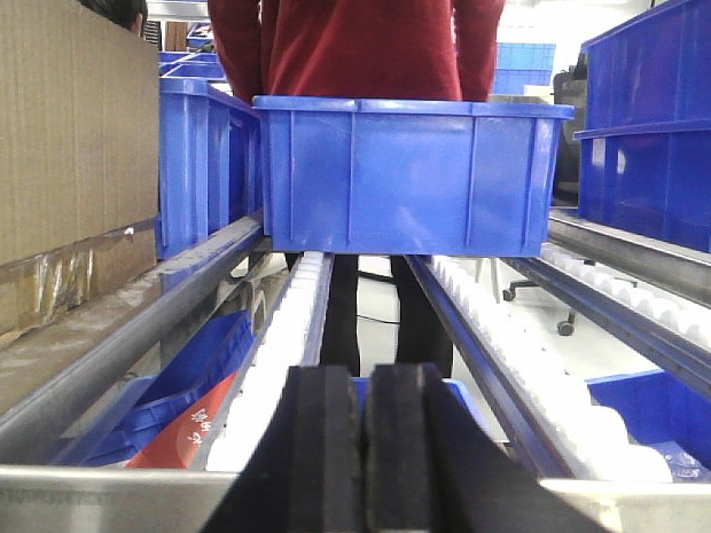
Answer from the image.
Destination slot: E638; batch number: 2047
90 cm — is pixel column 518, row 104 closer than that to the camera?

yes

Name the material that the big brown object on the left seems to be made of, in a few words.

Brown cardboard

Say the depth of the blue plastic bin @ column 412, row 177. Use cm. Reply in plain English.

Maybe 63.3 cm.

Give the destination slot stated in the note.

The destination slot is E638.

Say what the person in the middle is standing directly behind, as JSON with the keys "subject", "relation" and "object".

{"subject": "person", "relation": "behind", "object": "blue bin"}

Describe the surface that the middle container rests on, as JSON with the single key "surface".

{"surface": "metal rails with rows of white rollers"}

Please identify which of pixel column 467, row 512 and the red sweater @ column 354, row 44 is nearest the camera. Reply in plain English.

Pixel column 467, row 512 is closer to the camera.

